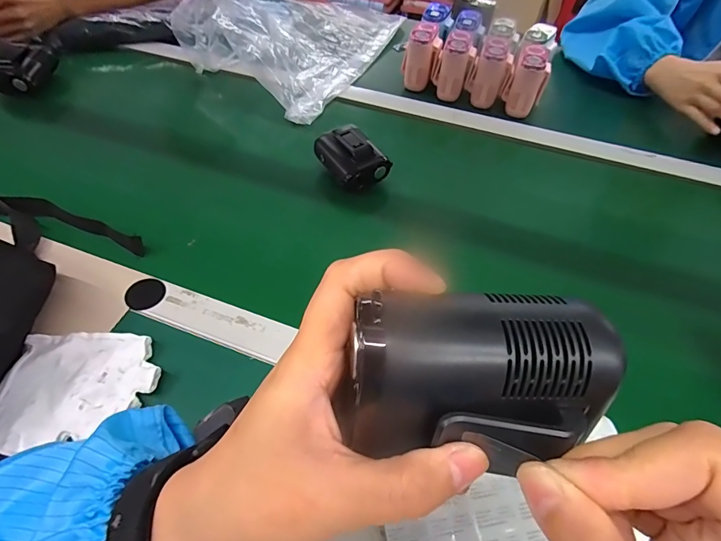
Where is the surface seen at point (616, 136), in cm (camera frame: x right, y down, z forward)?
(47.4, -24.7, 76.0)

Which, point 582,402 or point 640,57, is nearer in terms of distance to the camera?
point 582,402

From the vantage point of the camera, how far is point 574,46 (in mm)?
776

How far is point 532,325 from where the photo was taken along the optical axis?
122 millimetres

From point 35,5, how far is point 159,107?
232 mm

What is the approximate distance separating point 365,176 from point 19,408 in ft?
1.331

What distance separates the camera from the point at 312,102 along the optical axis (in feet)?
2.084

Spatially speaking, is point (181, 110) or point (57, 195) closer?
point (57, 195)

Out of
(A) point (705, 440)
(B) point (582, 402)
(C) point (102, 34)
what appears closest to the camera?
(A) point (705, 440)

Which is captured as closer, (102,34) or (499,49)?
(499,49)

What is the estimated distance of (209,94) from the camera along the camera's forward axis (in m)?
0.752

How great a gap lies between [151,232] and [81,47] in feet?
1.170

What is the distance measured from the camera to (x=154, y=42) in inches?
31.37

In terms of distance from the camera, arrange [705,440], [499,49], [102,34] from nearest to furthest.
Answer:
[705,440] → [499,49] → [102,34]

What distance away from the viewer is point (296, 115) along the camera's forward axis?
61.7 centimetres

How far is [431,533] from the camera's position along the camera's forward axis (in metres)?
0.288

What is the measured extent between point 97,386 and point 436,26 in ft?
2.193

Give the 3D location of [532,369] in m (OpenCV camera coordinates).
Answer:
(0.049, 0.028, 0.118)

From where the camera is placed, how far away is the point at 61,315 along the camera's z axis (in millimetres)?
414

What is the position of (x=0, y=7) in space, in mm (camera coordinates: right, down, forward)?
(-577, -423, 661)

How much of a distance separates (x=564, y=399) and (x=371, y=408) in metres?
0.058

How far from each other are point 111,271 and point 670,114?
0.892 meters

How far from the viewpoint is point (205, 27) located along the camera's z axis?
70.0 cm
